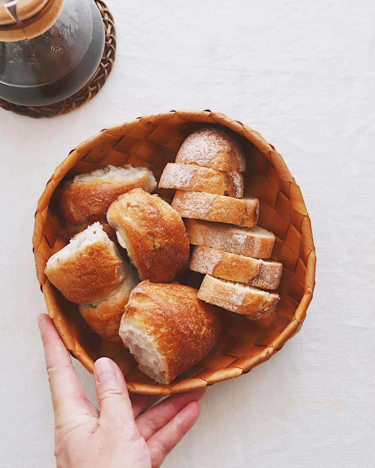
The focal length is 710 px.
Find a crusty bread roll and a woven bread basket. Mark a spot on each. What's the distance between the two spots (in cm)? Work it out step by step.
Crusty bread roll: at (168, 328), depth: about 52.1 cm
Woven bread basket: at (274, 217), depth: about 58.8 cm
Offset in the image plane: about 11.9 cm
Depth offset = 58.8 - 52.1 = 6.7 cm
Total distance = sqrt(offset in the image plane^2 + depth offset^2) = sqrt(11.9^2 + 6.7^2) = 13.7 cm
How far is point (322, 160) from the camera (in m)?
0.614
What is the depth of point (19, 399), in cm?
60.4
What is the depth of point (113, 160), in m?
0.590
